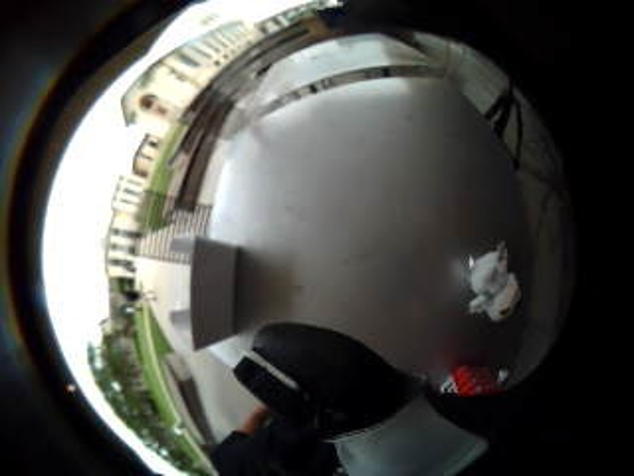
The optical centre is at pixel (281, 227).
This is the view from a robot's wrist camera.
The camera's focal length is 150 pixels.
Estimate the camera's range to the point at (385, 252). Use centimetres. 27.9cm
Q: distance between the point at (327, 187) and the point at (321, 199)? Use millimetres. 35mm
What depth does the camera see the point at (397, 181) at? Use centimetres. 28.5cm
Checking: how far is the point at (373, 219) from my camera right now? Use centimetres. 30.6cm
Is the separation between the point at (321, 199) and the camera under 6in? no
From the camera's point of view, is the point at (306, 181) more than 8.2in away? yes
